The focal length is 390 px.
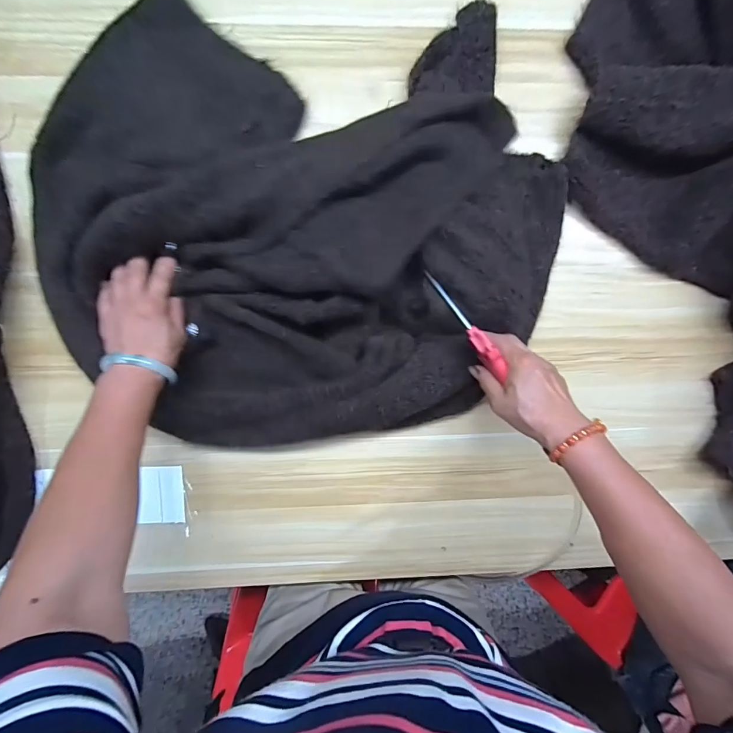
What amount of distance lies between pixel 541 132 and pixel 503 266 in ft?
0.587

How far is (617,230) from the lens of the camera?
1.552ft

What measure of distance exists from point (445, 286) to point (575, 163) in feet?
0.684

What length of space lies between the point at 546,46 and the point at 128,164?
0.487 metres

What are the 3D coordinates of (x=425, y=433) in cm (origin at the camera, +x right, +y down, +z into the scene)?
(7.6, 8.7, 49.4)

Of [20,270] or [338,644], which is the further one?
[20,270]

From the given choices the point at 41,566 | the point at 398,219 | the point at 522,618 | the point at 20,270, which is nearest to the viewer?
the point at 41,566

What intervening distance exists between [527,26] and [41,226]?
59.1cm

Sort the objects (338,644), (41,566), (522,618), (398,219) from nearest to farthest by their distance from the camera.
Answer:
(41,566)
(338,644)
(398,219)
(522,618)

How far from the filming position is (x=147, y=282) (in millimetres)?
428

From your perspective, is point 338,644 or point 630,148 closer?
point 338,644

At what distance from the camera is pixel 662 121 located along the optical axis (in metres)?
0.419

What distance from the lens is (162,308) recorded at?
424mm

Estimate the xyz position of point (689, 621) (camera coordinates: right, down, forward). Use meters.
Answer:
(0.235, 0.186, 0.272)

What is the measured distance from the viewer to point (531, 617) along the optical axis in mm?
1283

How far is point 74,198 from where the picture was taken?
41.2 cm

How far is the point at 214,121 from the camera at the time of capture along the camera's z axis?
435 mm

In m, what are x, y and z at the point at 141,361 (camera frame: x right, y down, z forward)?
(-0.230, -0.004, 0.397)

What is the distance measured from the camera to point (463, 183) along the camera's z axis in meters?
0.414

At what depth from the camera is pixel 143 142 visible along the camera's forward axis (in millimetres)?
424

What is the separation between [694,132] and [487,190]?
0.228 meters

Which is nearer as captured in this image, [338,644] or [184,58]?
[338,644]

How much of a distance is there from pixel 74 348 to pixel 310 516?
35.0 centimetres
